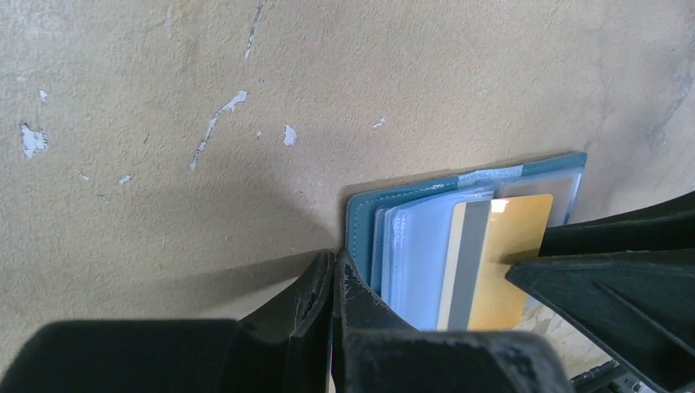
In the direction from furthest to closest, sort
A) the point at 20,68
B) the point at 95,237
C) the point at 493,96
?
the point at 493,96, the point at 95,237, the point at 20,68

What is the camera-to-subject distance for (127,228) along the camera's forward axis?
0.112m

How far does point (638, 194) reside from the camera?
27.0cm

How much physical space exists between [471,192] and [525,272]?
46 millimetres

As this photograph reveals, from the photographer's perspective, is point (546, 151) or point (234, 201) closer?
point (234, 201)

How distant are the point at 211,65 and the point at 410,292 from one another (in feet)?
0.415

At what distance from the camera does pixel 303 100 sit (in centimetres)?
12.3

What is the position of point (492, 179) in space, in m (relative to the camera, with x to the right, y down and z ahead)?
(0.071, -0.010, 0.177)

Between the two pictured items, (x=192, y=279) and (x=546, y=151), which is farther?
(x=546, y=151)

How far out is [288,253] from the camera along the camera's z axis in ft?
0.469

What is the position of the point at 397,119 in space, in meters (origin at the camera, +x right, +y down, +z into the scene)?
(0.018, -0.033, 0.143)

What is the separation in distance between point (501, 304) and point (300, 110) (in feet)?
0.505

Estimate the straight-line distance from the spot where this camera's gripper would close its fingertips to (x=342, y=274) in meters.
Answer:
0.038

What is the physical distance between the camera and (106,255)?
11.2cm

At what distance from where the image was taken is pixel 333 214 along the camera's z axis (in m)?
0.146

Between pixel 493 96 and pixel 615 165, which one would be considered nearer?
pixel 493 96

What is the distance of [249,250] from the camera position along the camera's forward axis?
13.4 centimetres

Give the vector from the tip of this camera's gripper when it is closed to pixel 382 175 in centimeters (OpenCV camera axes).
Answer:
(2.0, -3.5, 0.2)

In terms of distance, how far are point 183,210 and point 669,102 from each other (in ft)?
1.011

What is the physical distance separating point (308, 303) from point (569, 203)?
0.621 feet

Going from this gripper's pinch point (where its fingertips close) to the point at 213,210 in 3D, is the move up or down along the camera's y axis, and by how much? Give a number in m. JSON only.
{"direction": "up", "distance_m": 0.021}

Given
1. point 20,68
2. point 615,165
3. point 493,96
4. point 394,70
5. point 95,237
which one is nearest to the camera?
point 20,68

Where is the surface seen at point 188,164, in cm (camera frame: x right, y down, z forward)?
(-5.3, -1.1, 11.3)

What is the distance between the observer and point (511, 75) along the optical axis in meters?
0.163

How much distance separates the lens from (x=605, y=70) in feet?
0.637

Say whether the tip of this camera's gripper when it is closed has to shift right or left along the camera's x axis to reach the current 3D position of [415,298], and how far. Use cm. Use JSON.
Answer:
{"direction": "right", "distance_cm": 3.8}

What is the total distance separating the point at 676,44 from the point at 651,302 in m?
0.173
